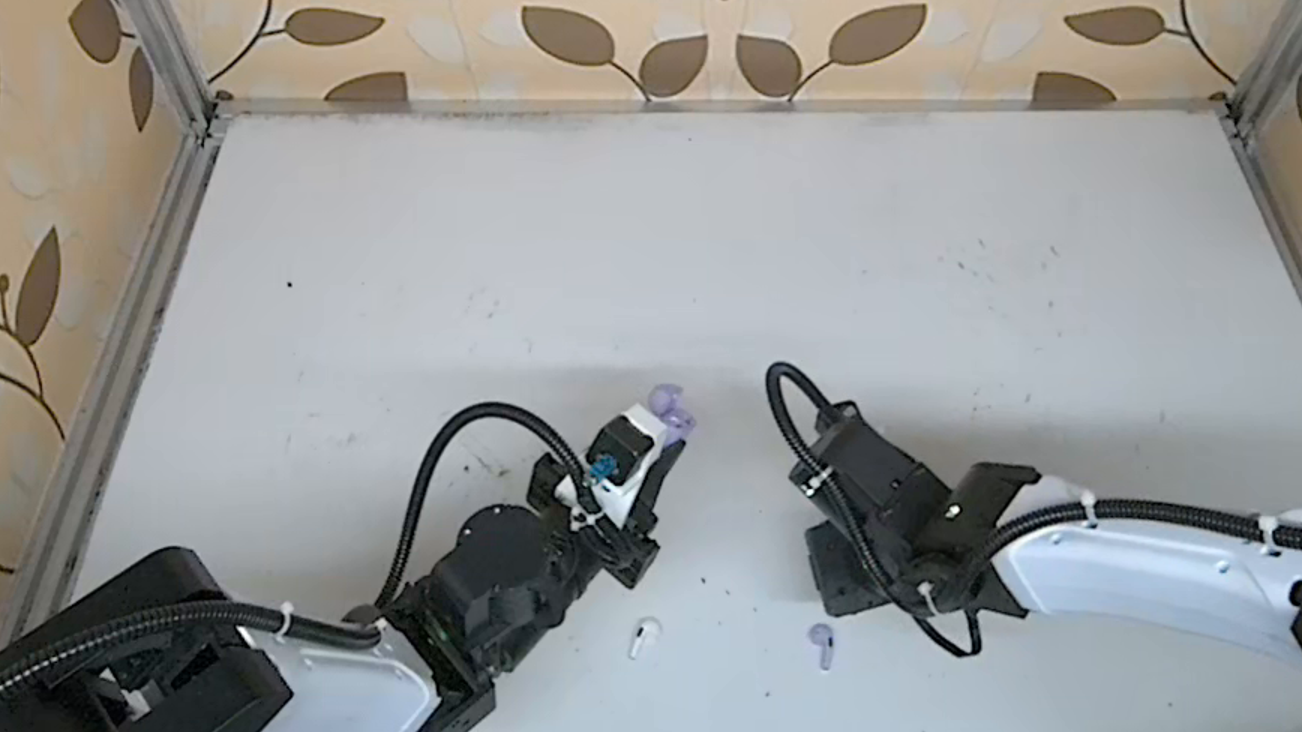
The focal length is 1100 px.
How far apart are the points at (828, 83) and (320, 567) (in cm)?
75.5
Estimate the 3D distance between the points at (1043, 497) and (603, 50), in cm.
72.3
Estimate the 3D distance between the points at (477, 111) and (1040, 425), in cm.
66.7
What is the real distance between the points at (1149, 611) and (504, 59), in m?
0.87
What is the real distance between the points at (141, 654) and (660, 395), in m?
0.41
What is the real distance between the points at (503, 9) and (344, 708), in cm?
76.0
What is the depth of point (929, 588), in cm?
64.6
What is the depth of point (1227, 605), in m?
0.51
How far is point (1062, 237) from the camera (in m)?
1.11
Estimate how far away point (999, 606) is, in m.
0.62
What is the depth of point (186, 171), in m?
1.24
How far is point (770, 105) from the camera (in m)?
1.25
